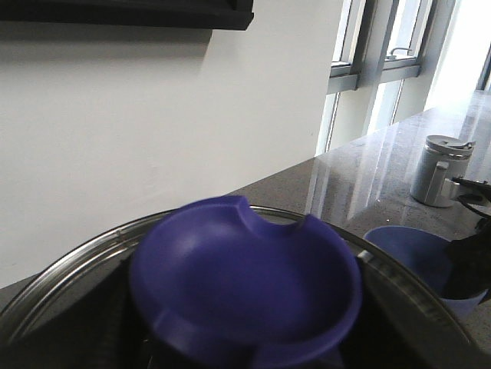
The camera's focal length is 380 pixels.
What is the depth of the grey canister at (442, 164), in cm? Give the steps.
Physical size ≈ 13.6 cm
Edge pixels: (429, 204), (451, 138)
Apparent size = √((451 - 429)² + (204 - 138)²) = 70 px
Depth = focal length · physical size / apparent size = 380 · 13.6 / 70 = 73.8 cm
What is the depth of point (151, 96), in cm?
49.2
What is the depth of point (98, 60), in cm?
42.2
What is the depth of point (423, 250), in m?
0.51
